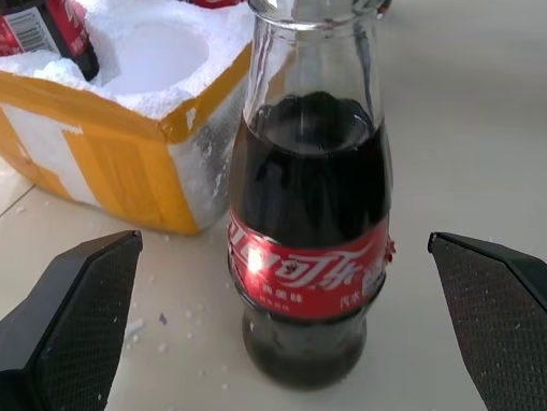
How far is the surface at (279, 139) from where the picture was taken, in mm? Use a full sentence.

Looking through the camera, the surface at (279, 139) is about 115 mm away.

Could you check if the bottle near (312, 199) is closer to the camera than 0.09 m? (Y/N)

N.

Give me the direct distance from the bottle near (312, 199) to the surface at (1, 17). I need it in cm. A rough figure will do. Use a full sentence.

The actual distance between the bottle near (312, 199) and the surface at (1, 17) is close to 19 cm.

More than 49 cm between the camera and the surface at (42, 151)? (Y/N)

N.

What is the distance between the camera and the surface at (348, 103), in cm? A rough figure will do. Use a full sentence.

From where the picture was taken, the surface at (348, 103) is about 11 cm away.

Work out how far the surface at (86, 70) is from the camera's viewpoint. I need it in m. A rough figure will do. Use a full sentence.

Measured from the camera, the surface at (86, 70) is 0.23 m away.

